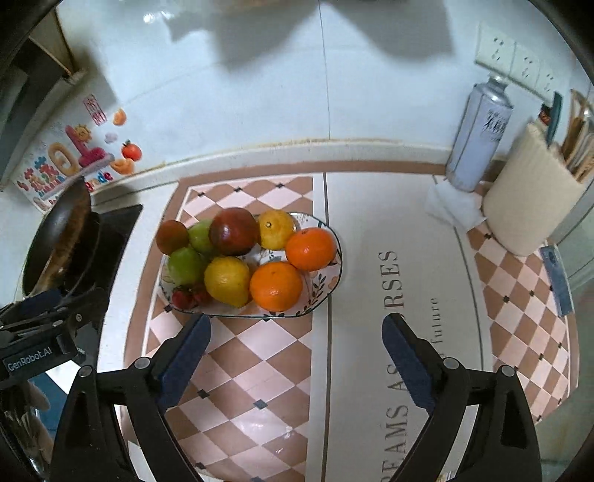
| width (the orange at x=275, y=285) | 6cm. |
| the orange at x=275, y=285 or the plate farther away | The plate. |
